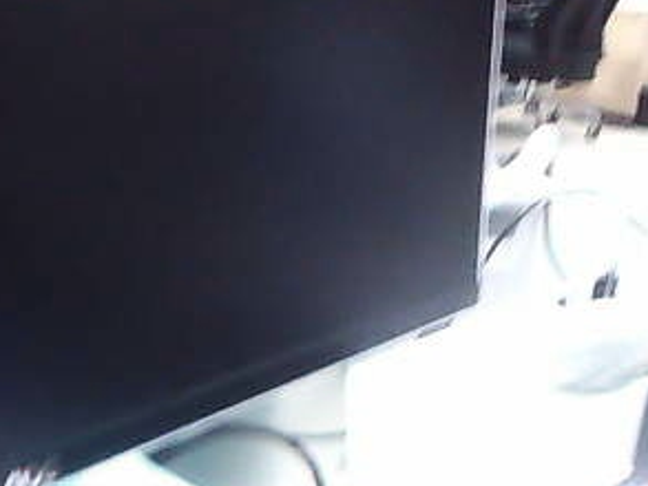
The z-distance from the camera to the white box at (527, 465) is 49.7 centimeters.
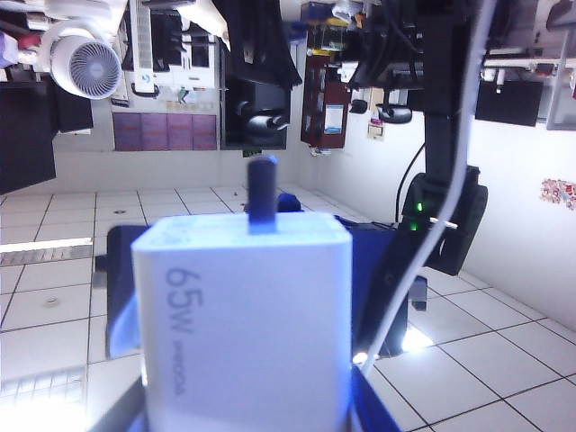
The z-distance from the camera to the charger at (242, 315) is 7.8 centimeters.
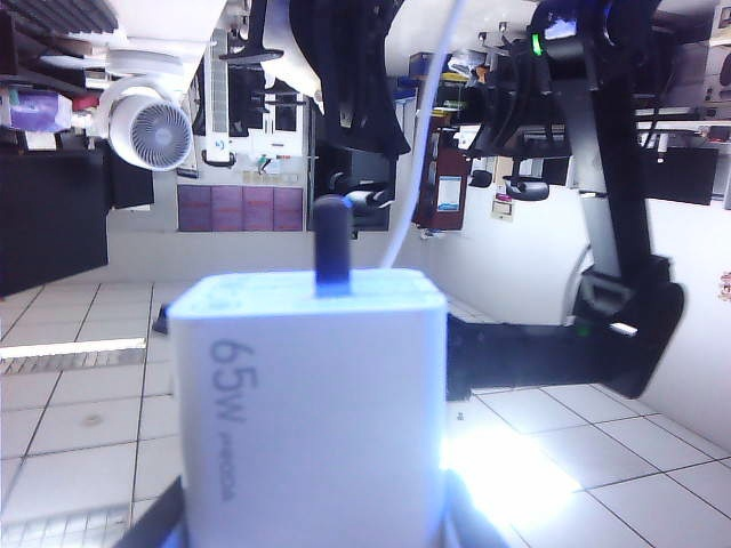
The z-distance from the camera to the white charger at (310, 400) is 8.0 centimeters.
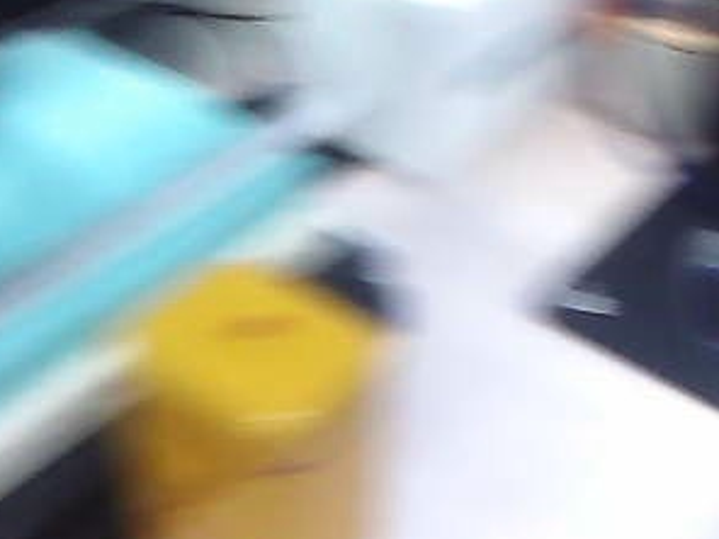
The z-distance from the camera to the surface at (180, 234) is 48.6 centimeters.
